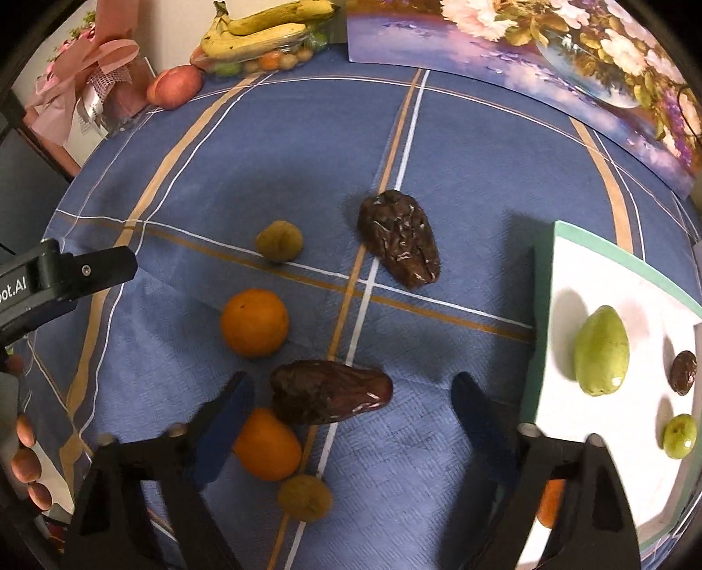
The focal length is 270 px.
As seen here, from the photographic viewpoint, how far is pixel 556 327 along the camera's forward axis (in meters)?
0.13

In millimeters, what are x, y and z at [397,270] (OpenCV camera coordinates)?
(24, -16, 135)

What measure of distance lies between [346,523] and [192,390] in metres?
0.12

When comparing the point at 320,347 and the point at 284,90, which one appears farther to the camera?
the point at 284,90

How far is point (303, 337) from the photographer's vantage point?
14.3 centimetres

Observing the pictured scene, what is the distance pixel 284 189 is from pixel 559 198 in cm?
21.1

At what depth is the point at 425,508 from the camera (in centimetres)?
10.7

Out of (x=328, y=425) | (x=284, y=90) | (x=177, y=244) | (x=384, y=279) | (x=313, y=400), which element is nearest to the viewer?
(x=313, y=400)

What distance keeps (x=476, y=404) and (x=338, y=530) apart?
0.342 ft

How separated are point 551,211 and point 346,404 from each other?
0.19 meters

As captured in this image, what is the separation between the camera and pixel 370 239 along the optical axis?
0.14m

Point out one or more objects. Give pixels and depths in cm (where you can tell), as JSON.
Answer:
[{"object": "flower painting", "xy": [549, 57]}, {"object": "table", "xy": [272, 145], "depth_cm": 19.4}]

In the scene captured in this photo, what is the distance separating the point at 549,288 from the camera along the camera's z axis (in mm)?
110

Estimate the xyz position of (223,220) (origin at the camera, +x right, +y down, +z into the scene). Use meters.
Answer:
(-0.092, -0.059, 0.174)

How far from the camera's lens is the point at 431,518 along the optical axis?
0.10 metres

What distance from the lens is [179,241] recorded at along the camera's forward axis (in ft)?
0.57

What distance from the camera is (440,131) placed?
0.591 ft

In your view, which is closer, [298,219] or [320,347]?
[320,347]
